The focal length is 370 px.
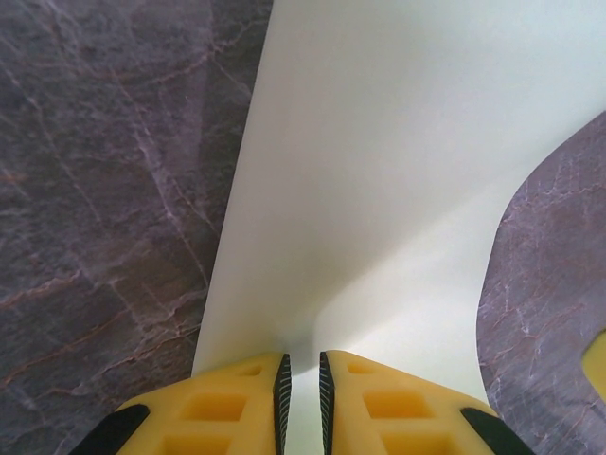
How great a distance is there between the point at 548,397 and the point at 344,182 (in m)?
0.17

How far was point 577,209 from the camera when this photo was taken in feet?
0.43

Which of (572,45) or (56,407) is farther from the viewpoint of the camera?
(572,45)

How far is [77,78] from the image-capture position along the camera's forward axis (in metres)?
0.06

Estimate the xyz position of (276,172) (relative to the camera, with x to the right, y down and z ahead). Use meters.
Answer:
(-0.004, -0.011, 0.076)

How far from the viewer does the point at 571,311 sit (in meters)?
0.16

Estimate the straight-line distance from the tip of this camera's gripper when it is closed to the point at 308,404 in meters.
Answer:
0.02

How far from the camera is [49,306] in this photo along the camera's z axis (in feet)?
0.21

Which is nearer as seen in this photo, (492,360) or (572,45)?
(572,45)

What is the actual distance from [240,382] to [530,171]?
10.3 centimetres

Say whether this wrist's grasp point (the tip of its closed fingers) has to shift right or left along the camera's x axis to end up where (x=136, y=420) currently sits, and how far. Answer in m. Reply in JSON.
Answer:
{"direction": "left", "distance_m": 0.027}

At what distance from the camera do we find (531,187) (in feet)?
0.38

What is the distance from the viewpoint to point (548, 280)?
14.0 centimetres

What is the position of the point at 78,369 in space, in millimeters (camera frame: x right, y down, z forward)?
(-42, 27, 70)

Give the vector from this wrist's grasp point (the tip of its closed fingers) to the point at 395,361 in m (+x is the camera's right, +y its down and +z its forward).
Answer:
(0.028, 0.006, 0.020)

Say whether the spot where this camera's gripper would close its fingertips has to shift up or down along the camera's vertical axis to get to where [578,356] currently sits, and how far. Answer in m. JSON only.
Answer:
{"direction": "down", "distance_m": 0.027}

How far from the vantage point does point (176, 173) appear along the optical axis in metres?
0.07

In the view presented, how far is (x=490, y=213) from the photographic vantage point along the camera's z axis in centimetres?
11.1

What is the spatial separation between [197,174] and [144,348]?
37 millimetres

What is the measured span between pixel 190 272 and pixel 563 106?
116mm

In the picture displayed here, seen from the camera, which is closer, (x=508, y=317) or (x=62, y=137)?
(x=62, y=137)

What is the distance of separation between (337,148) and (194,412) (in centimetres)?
6.0

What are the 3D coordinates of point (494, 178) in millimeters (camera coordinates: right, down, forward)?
(56, -14, 106)

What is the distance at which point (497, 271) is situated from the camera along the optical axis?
0.401 ft

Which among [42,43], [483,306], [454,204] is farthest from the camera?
[483,306]

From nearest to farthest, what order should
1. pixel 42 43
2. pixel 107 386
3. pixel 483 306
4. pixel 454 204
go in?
pixel 42 43, pixel 107 386, pixel 454 204, pixel 483 306
